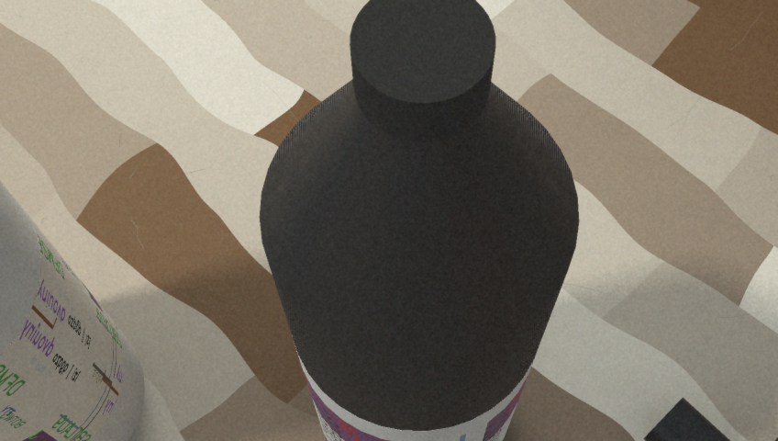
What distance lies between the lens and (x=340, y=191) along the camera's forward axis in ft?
0.779

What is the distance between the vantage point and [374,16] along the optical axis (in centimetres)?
20.9

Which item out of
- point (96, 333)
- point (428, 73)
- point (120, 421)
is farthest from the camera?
point (120, 421)

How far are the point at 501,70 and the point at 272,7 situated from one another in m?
0.139

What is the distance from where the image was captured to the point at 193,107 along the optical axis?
22.20 inches

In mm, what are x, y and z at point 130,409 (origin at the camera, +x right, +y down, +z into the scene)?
(-122, 89, 475)

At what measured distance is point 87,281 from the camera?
52.1cm

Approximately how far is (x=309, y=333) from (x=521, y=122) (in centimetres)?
8.3

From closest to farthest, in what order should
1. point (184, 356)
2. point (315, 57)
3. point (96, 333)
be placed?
point (96, 333), point (184, 356), point (315, 57)

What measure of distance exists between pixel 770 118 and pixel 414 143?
0.398m

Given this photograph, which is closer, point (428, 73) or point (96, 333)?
point (428, 73)

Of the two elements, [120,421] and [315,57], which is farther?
[315,57]

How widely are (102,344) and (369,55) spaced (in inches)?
10.43

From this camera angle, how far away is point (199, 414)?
0.490 m

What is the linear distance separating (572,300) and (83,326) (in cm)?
24.2

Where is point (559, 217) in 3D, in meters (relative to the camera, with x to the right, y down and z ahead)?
(0.044, -0.001, 0.262)

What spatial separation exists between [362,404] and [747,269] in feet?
0.926

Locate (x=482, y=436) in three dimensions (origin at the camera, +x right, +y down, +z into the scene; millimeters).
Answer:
(34, 79, 367)

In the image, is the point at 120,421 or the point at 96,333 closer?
the point at 96,333

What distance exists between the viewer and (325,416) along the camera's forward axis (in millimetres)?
379

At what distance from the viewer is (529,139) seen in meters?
0.251

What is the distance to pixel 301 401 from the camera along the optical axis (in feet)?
1.615

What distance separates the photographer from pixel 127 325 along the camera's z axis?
51.0 cm
